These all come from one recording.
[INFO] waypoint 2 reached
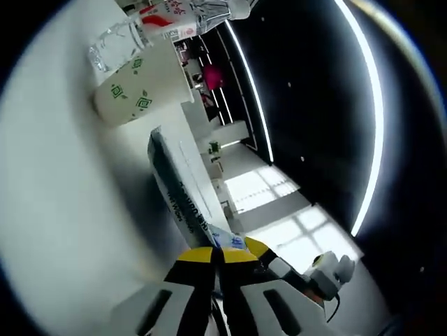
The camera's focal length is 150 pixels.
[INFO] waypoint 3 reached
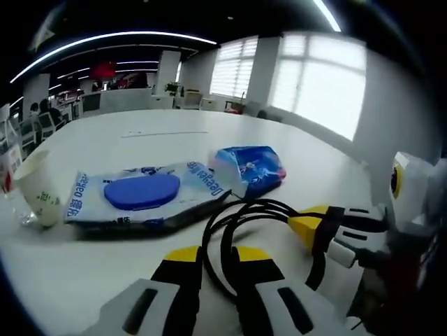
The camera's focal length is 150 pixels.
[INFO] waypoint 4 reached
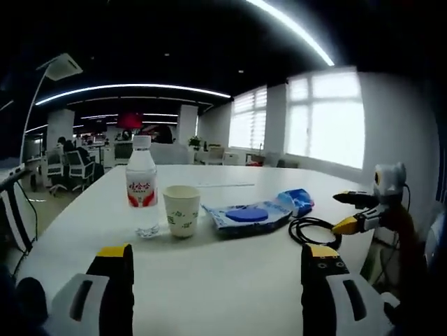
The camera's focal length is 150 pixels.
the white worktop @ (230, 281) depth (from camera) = 16.5 centimetres.
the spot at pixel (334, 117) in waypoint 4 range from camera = 175.9 centimetres.
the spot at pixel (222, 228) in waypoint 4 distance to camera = 26.2 centimetres.
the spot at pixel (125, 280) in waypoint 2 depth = 6.6 centimetres.
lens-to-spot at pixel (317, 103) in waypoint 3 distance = 168.7 centimetres.
